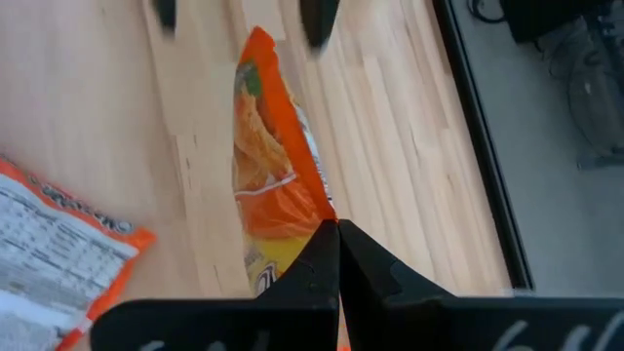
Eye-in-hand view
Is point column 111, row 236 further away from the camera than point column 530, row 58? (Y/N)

N

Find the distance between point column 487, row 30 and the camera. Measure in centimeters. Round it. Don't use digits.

Two hundred centimetres

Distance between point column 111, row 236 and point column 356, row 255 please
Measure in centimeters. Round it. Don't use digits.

Twenty-one centimetres

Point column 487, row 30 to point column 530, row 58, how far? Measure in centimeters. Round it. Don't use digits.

Forty-four centimetres

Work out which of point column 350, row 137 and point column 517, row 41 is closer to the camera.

Point column 350, row 137

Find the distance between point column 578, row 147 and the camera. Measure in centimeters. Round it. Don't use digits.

Two hundred twenty-three centimetres

